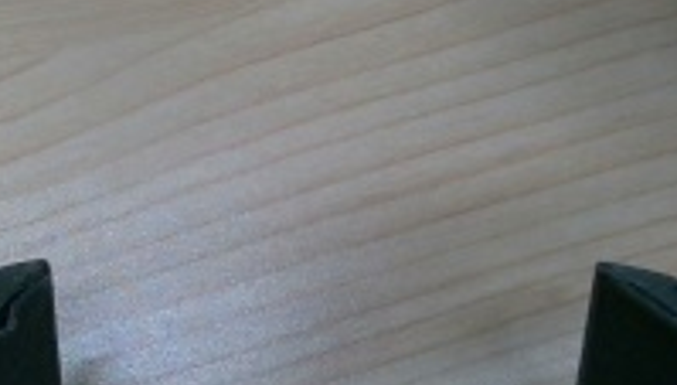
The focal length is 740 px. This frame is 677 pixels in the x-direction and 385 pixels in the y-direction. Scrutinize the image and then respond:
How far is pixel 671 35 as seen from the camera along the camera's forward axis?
0.500ft

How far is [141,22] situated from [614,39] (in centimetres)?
9.0

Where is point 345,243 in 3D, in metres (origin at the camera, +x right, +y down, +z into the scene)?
(0.001, 0.008, 0.118)

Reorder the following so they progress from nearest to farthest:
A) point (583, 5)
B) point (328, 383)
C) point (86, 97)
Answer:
1. point (328, 383)
2. point (86, 97)
3. point (583, 5)

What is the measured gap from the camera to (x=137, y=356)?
103mm

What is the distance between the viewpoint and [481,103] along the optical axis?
0.138 meters

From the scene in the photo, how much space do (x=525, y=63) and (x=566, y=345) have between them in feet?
0.185

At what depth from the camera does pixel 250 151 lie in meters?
0.127

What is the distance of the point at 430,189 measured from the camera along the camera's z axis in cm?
12.6

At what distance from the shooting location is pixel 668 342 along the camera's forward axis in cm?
7.8

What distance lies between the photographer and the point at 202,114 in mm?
130

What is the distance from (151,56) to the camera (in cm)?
13.7

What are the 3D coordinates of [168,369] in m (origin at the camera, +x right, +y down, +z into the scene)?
(-0.025, 0.025, 0.103)

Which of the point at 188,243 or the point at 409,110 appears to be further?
the point at 409,110

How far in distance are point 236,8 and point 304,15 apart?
1.3 centimetres

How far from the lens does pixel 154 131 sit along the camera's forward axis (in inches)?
5.00

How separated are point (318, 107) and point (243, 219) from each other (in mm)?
27

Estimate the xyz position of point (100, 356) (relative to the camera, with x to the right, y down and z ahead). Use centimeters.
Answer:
(-3.5, 2.4, 10.3)

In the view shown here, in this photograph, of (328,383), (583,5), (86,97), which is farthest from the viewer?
(583,5)

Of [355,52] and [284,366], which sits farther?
[355,52]

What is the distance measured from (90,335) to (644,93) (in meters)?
0.106

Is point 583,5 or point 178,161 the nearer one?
point 178,161
